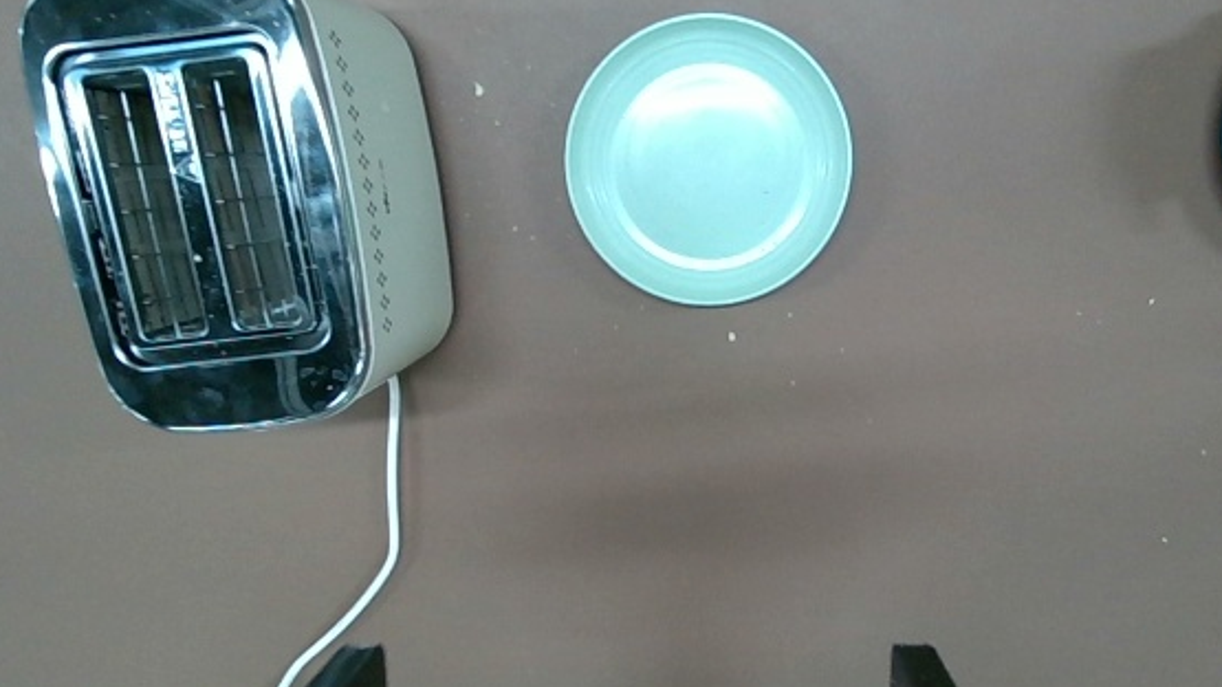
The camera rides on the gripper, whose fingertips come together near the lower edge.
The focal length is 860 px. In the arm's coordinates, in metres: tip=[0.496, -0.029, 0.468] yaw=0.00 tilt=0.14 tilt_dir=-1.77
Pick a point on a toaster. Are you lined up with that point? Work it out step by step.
Toaster: at (236, 153)
Going straight down, the gripper lands at: (698, 283)
Gap right in the picture ~ -0.247 m
Gap up in the picture ~ 0.098 m
Picture right, in the arm's axes = (cos(yaw), sin(yaw)) = (cos(0.00), sin(0.00)) = (1.000, 0.000)
Picture up, in the arm's axes = (-sin(yaw), cos(yaw)) = (0.000, 1.000)
Move = gap right * picture right + gap up * picture up = -0.247 * (1.000, 0.000) + 0.098 * (0.000, 1.000) = (-0.247, 0.098) m
New position = tip + move = (0.496, -0.029) + (-0.247, 0.098) = (0.249, 0.069) m
Length of the move = sqrt((-0.247)**2 + 0.098**2) = 0.266 m
Lined up (within 0.02 m)? 0.266 >= 0.02, so no
